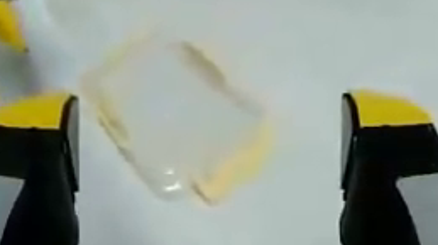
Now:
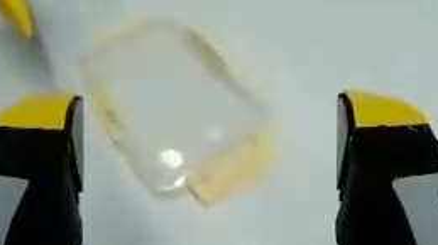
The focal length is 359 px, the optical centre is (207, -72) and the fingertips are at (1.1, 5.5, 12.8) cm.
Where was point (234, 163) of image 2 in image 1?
[235, 165]
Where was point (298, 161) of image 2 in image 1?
[296, 162]
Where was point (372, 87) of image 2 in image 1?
[376, 86]
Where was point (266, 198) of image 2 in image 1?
[267, 195]
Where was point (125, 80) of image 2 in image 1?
[127, 91]
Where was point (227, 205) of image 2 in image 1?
[229, 204]
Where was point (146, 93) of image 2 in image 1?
[147, 104]
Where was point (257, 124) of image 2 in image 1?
[256, 128]
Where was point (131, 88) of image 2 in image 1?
[132, 98]
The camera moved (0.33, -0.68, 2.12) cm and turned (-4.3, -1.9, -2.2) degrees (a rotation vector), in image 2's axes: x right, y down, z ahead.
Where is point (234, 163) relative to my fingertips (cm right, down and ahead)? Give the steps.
Match in image 1: (235, 165)
Lens distortion: large, but it has little effect on this depth
Without the rotation = (235, 165) rotated by (4.3, 1.9, 2.2) degrees = (237, 130)
Shift in y = 130 - 163 = -33 px
Pixels from centre = 130 - (-72) = 202 px
Depth = (focal length × move down - pixels from centre × move ahead) / shift = (359 × (-0.68) - 202 × 2.12) / (-33) = (-244.12 - 428.24) / (-33) = -672.36 / (-33) = 20.4 cm
Right of the camera ≈ 1.8 cm
Down from the camera ≈ 15.9 cm
From the fingertips = (right, down, depth) - fingertips = (1.8, 15.9, 20.4) - (1.1, 5.5, 12.8) = (0.7, 10.4, 7.6) cm
Is that point where the fingertips would close? no
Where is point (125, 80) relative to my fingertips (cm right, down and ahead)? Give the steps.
Match in image 1: (127, 91)
Lens distortion: too large to triangulate
Depth ≈ 29.1 cm
Right of the camera ≈ -7.2 cm
Down from the camera ≈ 13.4 cm
From the fingertips = (right, down, depth) - fingertips = (-7.2, 13.4, 29.1) - (1.1, 5.5, 12.8) = (-8.3, 7.9, 16.3) cm
Is that point where the fingertips would close? no
